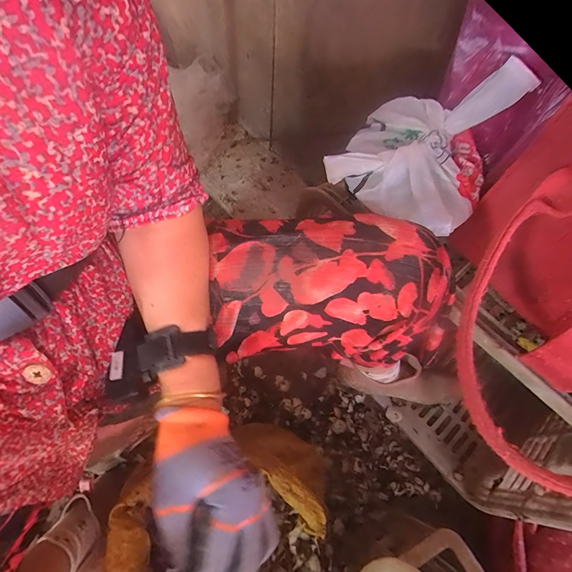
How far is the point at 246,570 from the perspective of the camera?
0.218 metres

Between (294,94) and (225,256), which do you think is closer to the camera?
(225,256)

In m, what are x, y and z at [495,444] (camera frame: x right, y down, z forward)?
(0.124, 0.094, 0.190)

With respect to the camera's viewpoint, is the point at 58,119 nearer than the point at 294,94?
Yes

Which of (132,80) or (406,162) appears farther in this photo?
(406,162)

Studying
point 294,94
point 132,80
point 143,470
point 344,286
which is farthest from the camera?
point 294,94

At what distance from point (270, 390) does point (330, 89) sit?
0.663 metres

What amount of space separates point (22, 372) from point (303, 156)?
830 mm

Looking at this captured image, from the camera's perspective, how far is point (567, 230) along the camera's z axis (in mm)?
225

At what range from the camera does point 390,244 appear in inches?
9.41

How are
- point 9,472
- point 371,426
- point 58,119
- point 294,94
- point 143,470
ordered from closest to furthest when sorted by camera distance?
point 58,119 < point 9,472 < point 143,470 < point 371,426 < point 294,94

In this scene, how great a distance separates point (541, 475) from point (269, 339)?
206 mm

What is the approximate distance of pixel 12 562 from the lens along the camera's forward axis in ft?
1.041

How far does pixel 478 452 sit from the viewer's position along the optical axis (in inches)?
23.23

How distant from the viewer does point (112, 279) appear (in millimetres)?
298

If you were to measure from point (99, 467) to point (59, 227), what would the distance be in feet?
1.831

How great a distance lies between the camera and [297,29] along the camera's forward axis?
2.111ft

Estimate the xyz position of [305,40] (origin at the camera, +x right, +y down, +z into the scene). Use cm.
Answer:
(3.9, -49.6, 64.8)

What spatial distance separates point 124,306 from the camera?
0.302m

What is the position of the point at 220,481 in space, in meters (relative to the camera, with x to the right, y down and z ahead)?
(-0.045, 0.135, 0.221)

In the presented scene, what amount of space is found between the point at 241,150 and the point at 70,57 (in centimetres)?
88.4

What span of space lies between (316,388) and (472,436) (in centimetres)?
31.1

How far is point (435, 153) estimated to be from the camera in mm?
346
